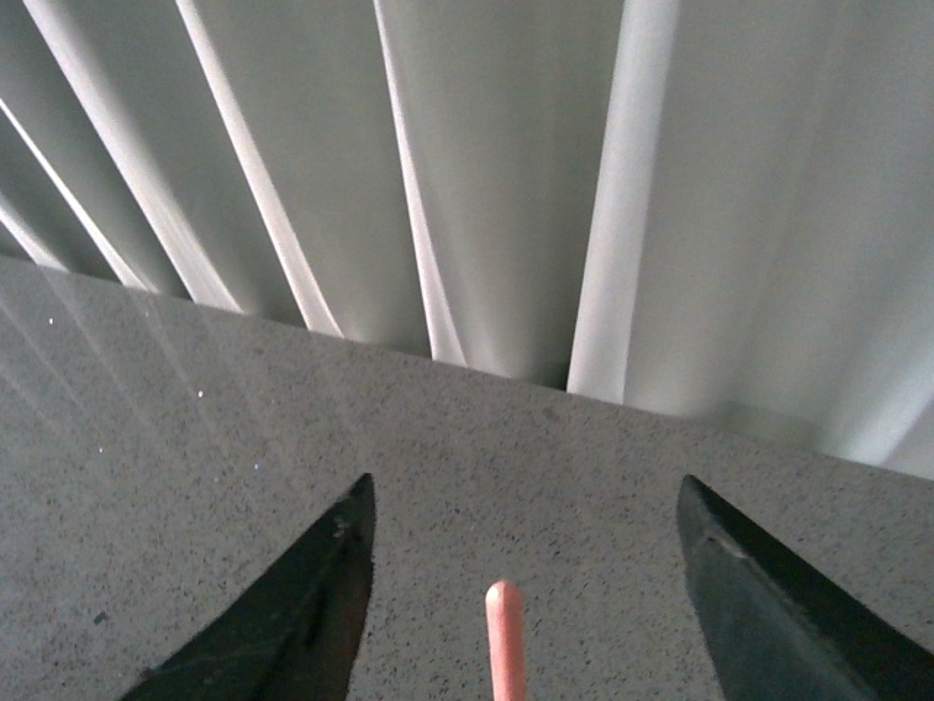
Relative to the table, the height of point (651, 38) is 26.2 cm.
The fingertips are 25.9 cm off the table.
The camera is 34.6 cm above the table.
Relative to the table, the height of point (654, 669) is 0.0 cm.
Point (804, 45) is 25.2 cm above the table.
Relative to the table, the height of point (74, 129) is 17.7 cm.
